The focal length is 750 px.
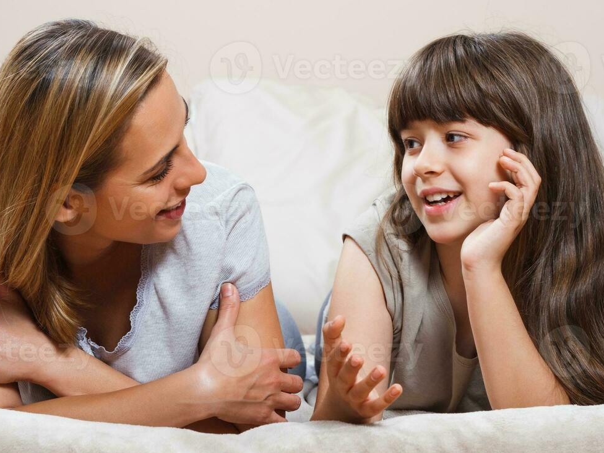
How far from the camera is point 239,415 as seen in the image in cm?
104

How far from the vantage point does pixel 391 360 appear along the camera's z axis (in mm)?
1283

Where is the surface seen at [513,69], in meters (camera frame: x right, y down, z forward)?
(0.32, -0.24, 1.14)

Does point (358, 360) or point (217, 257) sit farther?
point (217, 257)

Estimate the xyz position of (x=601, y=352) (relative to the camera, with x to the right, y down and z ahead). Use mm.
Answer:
(442, 186, 1120)

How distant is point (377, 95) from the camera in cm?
207

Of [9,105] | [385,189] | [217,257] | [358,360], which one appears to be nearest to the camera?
[358,360]

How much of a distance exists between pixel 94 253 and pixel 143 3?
3.36 feet

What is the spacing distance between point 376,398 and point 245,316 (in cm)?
34

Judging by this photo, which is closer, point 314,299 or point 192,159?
point 192,159

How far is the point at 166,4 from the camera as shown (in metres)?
1.96

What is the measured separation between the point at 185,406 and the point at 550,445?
47 cm

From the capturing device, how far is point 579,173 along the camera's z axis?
119 cm

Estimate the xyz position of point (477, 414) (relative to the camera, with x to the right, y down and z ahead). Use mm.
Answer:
(189, 203, 813)

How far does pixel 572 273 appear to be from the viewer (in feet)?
3.84

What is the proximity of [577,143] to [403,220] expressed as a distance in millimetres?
296

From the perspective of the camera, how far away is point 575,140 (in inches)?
46.8

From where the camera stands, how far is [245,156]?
1857mm

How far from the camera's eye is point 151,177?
1.00 meters

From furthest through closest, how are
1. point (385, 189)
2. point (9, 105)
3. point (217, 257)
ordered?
point (385, 189) > point (217, 257) > point (9, 105)

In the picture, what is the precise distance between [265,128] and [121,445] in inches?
48.5

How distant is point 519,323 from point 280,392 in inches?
13.9

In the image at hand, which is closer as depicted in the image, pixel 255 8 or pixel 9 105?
pixel 9 105
